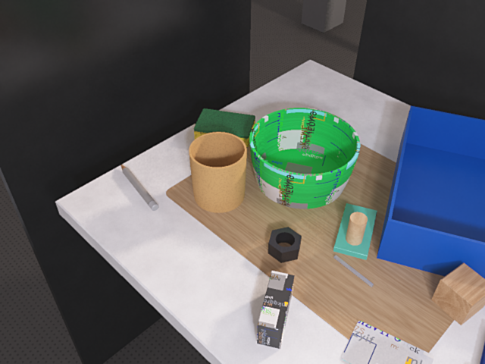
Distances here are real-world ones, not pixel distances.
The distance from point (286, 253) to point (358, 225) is 3.7in.
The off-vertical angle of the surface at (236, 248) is 88 deg.
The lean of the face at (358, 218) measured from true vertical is 90 deg.
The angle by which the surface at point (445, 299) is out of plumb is 0 deg.
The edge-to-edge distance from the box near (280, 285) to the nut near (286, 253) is 1.7in.
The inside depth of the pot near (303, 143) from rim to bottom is 2.7in.
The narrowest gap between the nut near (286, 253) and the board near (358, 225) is 1.7in.
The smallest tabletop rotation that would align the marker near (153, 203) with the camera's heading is 35 deg.
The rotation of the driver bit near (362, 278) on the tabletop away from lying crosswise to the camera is 48 deg.
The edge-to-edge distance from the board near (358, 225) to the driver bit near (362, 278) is 0.3in.
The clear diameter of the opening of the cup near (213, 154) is 2.8in.
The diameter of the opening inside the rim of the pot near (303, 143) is 5.7in.
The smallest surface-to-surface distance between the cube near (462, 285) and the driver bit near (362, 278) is 2.6in.
